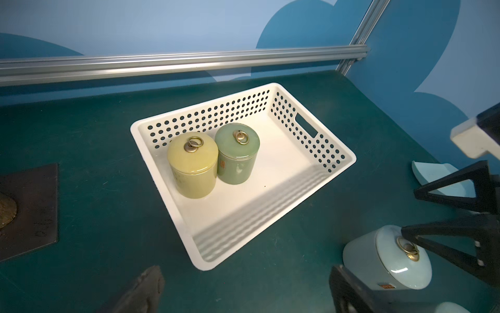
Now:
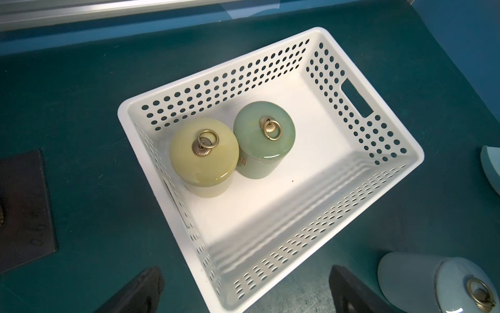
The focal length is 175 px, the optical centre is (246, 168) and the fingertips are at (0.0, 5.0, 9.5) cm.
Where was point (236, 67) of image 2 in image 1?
[218, 104]
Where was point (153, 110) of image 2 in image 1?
[155, 130]
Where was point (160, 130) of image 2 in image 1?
[158, 148]
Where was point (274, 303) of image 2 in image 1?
[262, 290]
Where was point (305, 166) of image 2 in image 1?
[274, 176]
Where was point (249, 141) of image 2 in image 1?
[225, 145]
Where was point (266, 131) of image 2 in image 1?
[238, 138]
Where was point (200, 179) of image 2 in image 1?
[189, 168]
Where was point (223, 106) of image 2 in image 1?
[208, 133]
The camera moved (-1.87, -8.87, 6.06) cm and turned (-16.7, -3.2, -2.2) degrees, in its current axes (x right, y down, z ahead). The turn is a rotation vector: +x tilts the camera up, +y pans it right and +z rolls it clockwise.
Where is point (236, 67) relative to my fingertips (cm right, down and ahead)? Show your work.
In image 1: (218, 104)
Lens distortion: small
Without the rotation = (218, 104) rotated by (16.7, 3.2, 2.2) degrees = (228, 37)
Shift in y = 37 - 67 = -30 px
Pixels from centre = 37 - 168 = -131 px
Depth = (focal length * move down - pixels from centre * move ahead) / shift = (175 * (-8.87) - (-131) * 6.06) / (-30) = (-1552.25 - (-793.86)) / (-30) = -758.39 / (-30) = 25.3 cm
Right of the camera ≈ -1.4 cm
Down from the camera ≈ -13.7 cm
Offset = (right, down, depth) - fingertips = (-1.4, -13.7, 25.3) - (0.0, 5.0, 9.5) = (-1.4, -18.7, 15.8) cm
Between the fingers? no
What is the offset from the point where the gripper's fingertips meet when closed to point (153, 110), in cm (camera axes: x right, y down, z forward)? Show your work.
In image 1: (155, 130)
Lens distortion: small
Without the rotation = (155, 130) rotated by (16.7, 3.2, 2.2) degrees = (160, 69)
Shift in y = 69 - 110 = -41 px
Pixels from centre = 69 - 168 = -99 px
Depth = (focal length * move down - pixels from centre * move ahead) / shift = (175 * (-8.87) - (-99) * 6.06) / (-41) = (-1552.25 - (-599.94)) / (-41) = -952.31 / (-41) = 23.2 cm
Right of the camera ≈ -12.4 cm
Down from the camera ≈ -7.2 cm
Offset = (right, down, depth) - fingertips = (-12.4, -7.2, 23.2) - (0.0, 5.0, 9.5) = (-12.4, -12.2, 13.7) cm
Between the fingers? no
